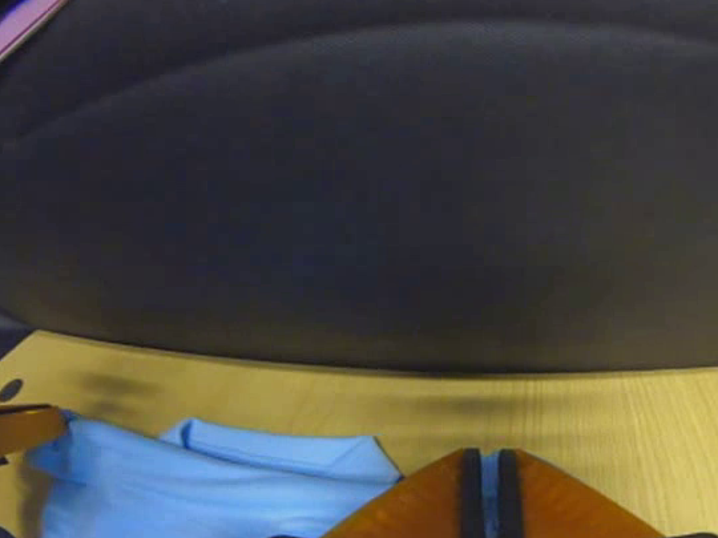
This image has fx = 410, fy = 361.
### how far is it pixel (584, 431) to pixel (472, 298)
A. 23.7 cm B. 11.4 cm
B

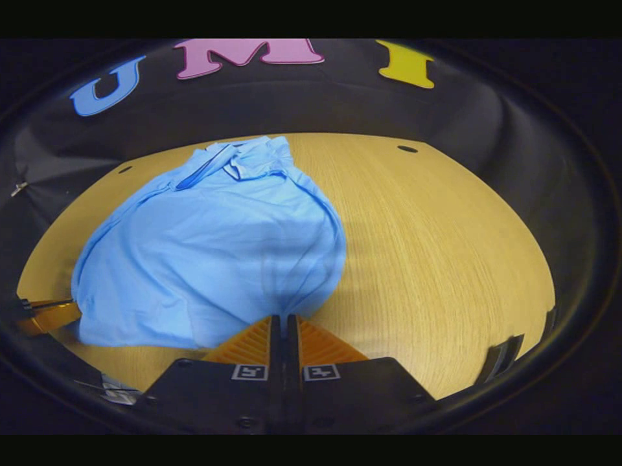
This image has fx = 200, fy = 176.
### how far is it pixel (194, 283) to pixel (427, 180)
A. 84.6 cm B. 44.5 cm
B

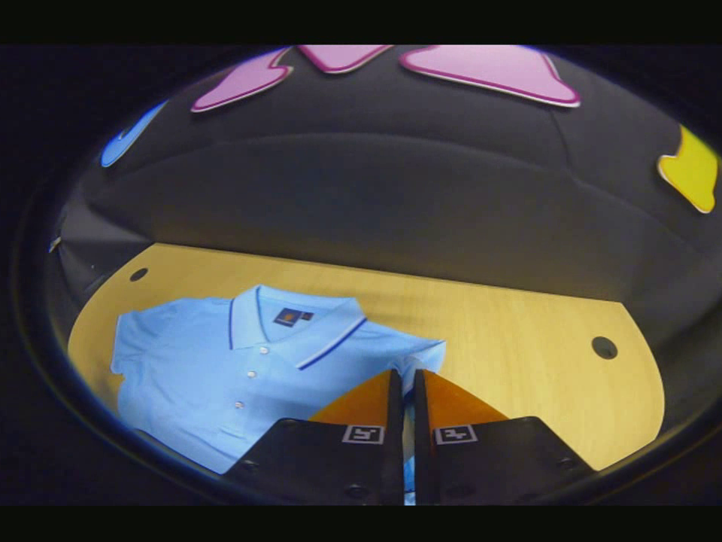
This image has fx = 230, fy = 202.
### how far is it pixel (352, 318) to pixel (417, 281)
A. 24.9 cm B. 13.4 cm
B

